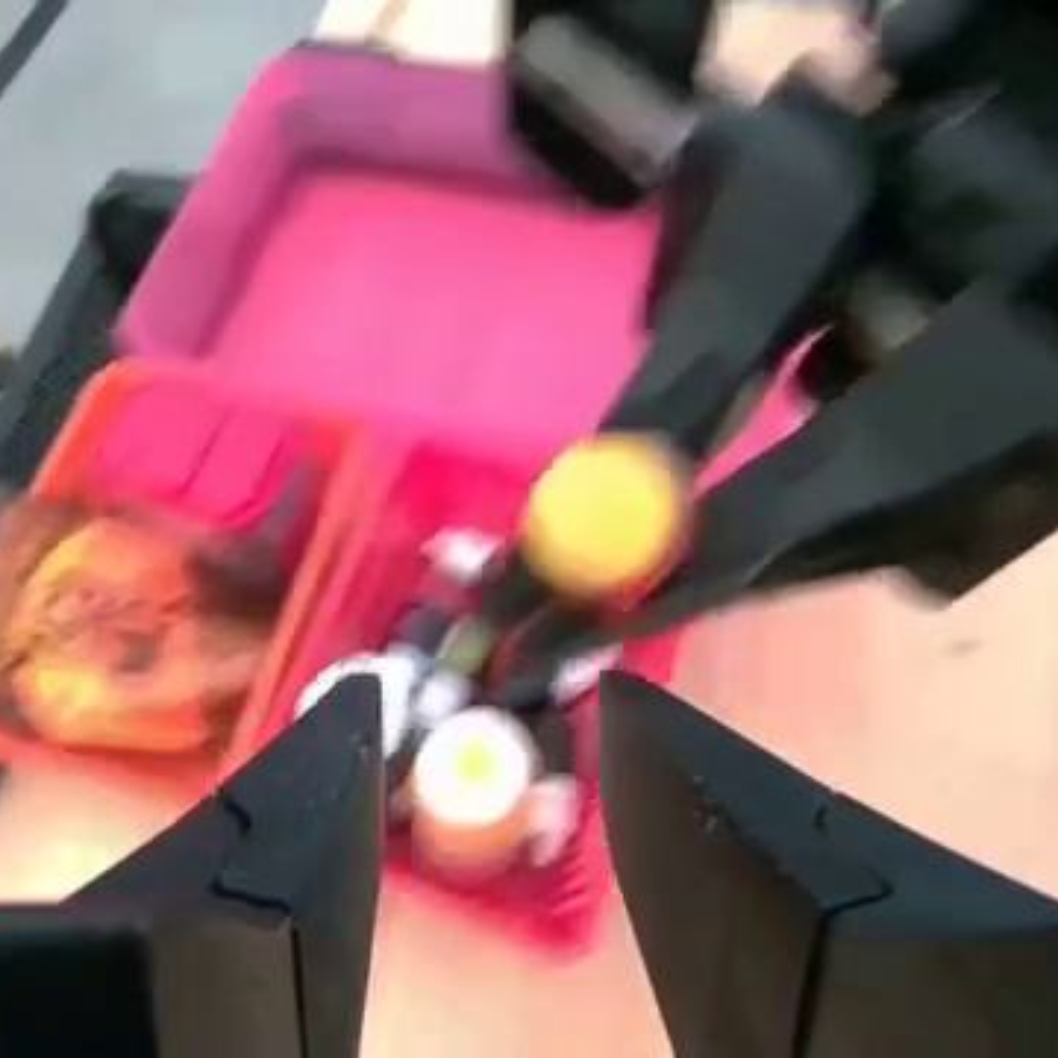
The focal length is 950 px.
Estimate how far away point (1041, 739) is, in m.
0.332
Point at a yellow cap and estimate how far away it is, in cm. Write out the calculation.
Position in the image: (601, 509)
Endpoints: (605, 436), (605, 598)
Apparent size = 598 - 436 = 162 px
True size ≈ 2.2 cm
Distance = focal length × true size / apparent size = 950 × 2.2 / 162 = 12.9 cm
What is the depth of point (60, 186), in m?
1.717
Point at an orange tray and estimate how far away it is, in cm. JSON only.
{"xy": [127, 603], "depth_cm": 33.7}
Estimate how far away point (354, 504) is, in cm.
33.6
